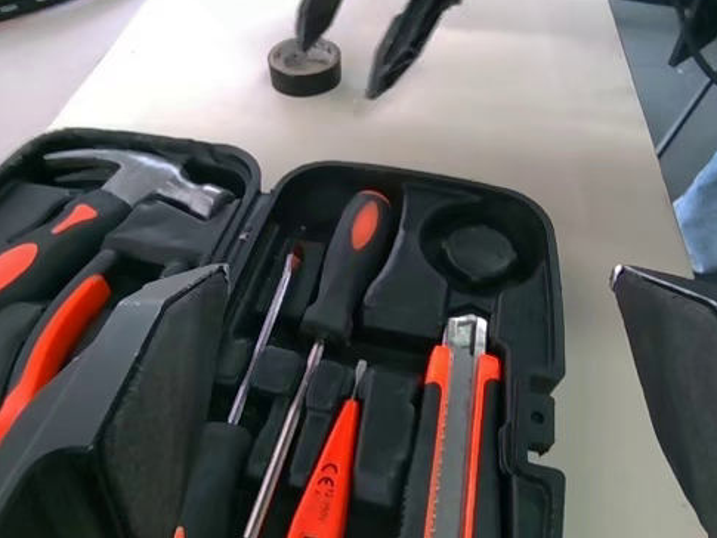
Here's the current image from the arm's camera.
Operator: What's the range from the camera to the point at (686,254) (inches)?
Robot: Depth: 11.8 in.
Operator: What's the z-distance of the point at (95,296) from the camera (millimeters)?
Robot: It's about 256 mm away.
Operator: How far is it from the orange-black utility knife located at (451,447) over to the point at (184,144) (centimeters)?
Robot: Close to 21.0 cm.
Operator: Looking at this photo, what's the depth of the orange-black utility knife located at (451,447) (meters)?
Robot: The depth is 0.212 m.
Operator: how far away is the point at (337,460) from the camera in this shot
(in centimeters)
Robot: Around 20.9 cm.
